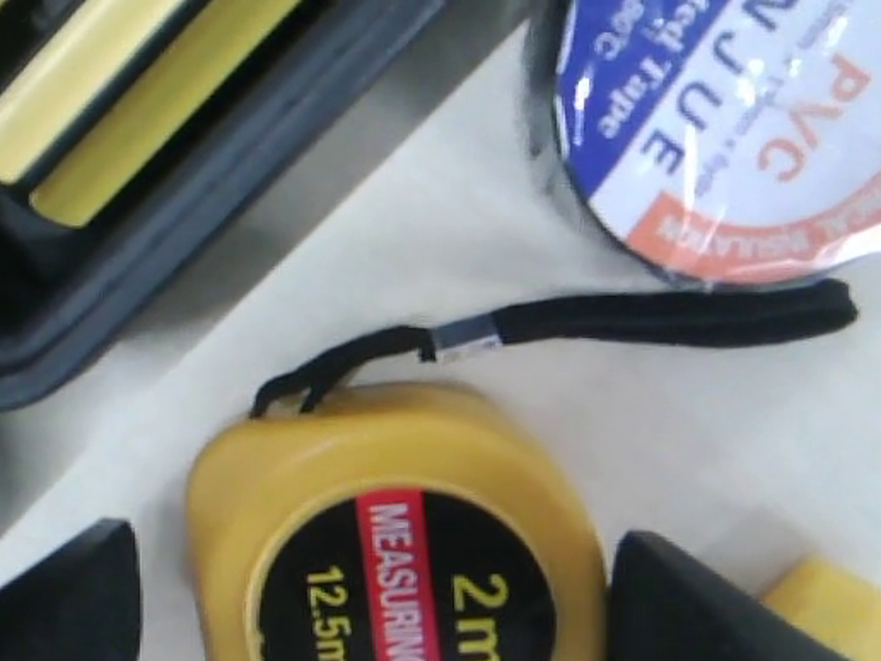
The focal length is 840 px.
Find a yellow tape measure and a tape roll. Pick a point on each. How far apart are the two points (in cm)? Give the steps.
Yellow tape measure: at (396, 600), depth ≈ 11.4 cm
Tape roll: at (728, 137), depth ≈ 10.2 cm
Offset across the image ≈ 7.1 cm
Depth offset = 11.4 - 10.2 = 1.2 cm
Distance = sqrt(offset across the image^2 + depth offset^2) = sqrt(7.1^2 + 1.2^2) = 7.2 cm
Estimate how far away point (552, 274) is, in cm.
12.2
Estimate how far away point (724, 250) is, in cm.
10.4
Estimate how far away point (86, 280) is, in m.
0.106
